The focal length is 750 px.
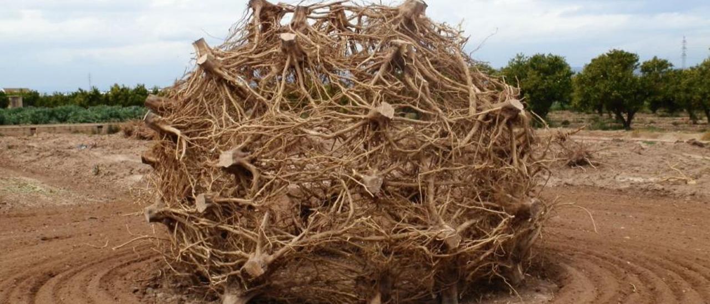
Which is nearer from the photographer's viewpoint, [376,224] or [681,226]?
[376,224]

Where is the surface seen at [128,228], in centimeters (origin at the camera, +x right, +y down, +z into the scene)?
(-317, 107, 1047)

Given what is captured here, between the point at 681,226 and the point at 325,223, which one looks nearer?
the point at 325,223

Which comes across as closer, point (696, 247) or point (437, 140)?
point (437, 140)

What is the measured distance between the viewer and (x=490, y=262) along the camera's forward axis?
657 cm

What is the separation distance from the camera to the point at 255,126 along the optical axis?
598cm

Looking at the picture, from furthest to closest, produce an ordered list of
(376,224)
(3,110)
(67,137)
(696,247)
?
(3,110)
(67,137)
(696,247)
(376,224)

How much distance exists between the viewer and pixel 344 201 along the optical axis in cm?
592

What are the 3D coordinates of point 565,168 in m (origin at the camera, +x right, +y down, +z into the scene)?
(4.34, 0.35, 15.37)

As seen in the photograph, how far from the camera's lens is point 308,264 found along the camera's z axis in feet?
22.8

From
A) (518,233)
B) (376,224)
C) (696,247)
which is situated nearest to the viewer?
(376,224)

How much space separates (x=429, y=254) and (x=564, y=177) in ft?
31.2

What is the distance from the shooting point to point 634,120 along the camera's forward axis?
4025 cm

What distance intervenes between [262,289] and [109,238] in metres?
4.16

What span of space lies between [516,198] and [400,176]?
1.22m

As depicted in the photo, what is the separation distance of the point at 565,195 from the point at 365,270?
7908 millimetres

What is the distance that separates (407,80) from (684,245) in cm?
488

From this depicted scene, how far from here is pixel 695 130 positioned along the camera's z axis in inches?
1189

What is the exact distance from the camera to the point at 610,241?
375 inches

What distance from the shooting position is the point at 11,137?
63.4 ft

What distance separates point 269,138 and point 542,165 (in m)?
2.76

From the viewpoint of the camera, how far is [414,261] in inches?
239

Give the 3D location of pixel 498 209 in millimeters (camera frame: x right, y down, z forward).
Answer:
(1274, 508, 6602)
